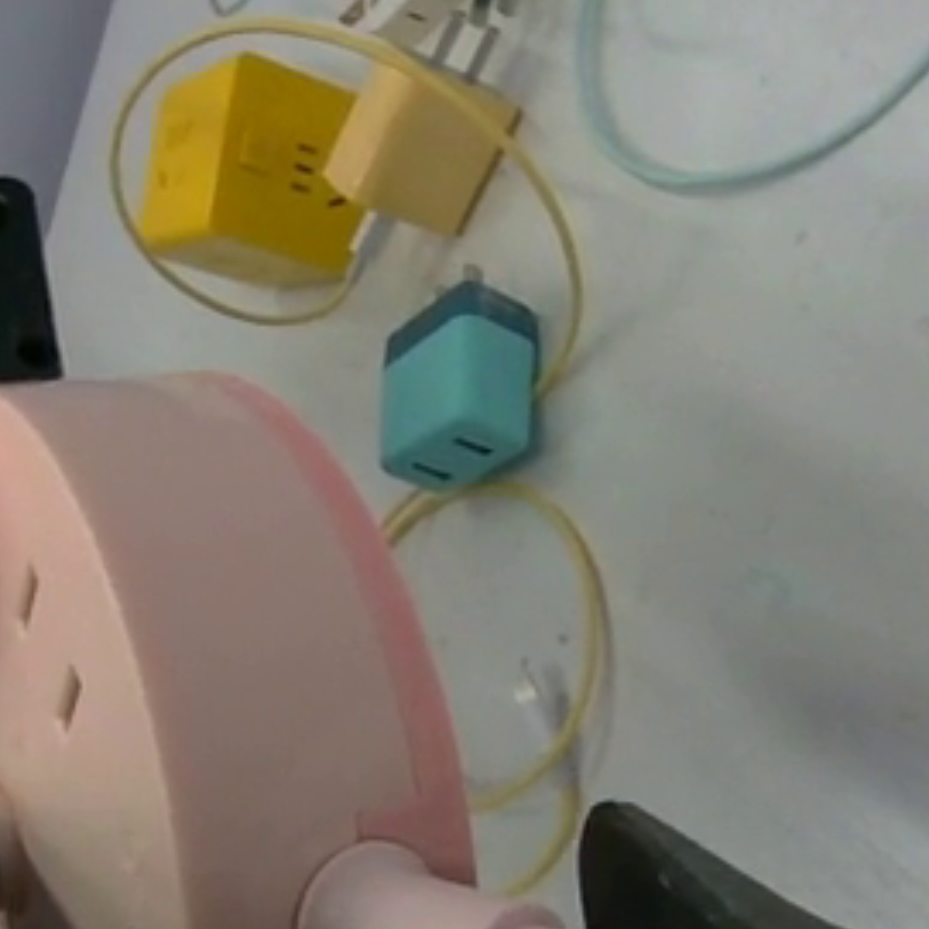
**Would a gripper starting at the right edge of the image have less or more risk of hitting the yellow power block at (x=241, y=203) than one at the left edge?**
less

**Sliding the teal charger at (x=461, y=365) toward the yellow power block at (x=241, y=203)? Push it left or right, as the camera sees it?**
left

